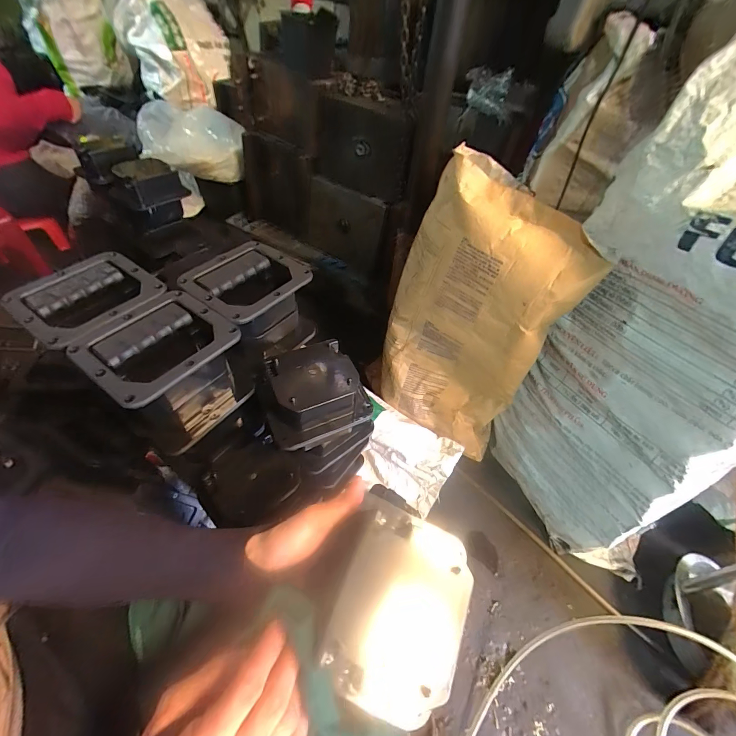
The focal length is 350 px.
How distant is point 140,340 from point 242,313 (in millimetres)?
121

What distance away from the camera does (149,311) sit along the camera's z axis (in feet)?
1.409

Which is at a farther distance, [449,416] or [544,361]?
[449,416]

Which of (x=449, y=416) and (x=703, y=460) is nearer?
(x=703, y=460)

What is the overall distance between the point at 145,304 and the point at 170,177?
523 mm

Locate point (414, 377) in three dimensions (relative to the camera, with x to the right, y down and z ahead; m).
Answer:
(0.118, 0.025, 0.869)

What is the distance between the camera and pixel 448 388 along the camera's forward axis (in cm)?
87.3

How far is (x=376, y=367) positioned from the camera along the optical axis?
1051 mm

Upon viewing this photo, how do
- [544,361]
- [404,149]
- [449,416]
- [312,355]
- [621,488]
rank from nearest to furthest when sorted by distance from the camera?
[312,355] → [621,488] → [544,361] → [449,416] → [404,149]

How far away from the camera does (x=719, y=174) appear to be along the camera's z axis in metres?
0.435

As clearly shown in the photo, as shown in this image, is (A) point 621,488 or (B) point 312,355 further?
(A) point 621,488

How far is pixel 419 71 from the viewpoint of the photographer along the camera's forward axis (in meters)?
0.905

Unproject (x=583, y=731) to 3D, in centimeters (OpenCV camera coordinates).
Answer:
(39.8, 67.3, 63.9)

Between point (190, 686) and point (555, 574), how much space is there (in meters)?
0.814

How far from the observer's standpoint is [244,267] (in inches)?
19.81

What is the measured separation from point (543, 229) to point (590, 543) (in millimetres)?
661

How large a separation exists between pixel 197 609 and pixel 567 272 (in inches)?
26.36

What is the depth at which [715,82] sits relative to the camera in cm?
44.4

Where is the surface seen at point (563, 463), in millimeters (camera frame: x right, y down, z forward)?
(436, 213, 770)

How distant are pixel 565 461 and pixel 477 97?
93.5 centimetres

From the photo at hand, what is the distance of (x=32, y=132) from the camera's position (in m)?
1.011

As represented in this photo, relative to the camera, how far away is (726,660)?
0.607 meters

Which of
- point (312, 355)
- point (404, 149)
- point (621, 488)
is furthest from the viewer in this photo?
point (404, 149)
